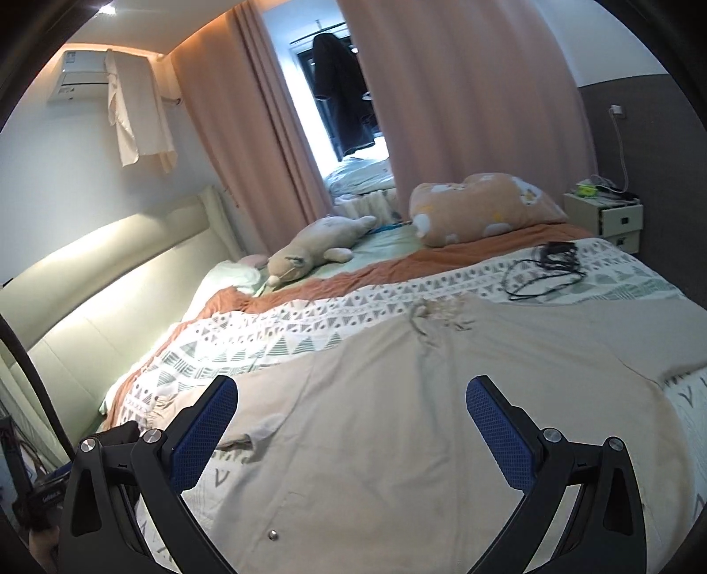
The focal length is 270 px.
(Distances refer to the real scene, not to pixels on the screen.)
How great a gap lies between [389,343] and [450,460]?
28.1 cm

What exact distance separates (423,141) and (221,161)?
1185 mm

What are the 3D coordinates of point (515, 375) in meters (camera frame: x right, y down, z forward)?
(0.228, 0.108, 0.334)

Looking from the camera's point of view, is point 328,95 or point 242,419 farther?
point 328,95

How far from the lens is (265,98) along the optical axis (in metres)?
1.223

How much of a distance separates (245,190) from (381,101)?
93.5cm

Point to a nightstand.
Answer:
(609, 217)

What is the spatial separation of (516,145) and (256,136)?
1423mm

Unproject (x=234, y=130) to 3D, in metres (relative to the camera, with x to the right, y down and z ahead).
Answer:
(-0.696, -1.000, 1.339)

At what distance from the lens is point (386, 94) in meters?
1.116

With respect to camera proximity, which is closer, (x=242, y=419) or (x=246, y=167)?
(x=242, y=419)

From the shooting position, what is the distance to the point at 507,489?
7.85 inches

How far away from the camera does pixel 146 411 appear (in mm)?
512

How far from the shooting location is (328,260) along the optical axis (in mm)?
1223

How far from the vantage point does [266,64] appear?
3.590 ft

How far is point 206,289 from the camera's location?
46.90 inches

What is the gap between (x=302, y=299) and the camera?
896 millimetres

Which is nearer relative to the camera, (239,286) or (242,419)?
(242,419)
